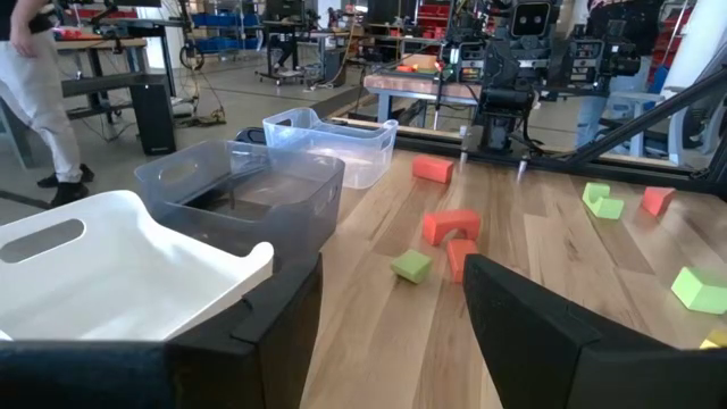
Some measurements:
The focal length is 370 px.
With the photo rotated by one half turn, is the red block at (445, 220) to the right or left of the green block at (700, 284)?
Right.
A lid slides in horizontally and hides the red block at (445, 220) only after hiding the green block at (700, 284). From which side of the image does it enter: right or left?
Right.
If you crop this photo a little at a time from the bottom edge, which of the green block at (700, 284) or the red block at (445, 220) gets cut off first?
The green block.
